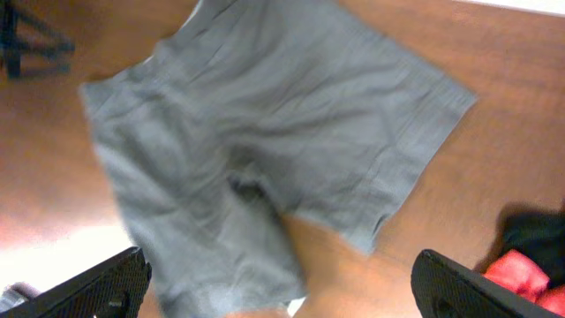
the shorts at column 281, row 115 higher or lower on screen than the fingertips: higher
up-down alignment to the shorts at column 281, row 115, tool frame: down: 6cm
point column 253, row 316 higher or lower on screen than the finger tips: lower
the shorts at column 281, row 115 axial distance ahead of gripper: 40cm
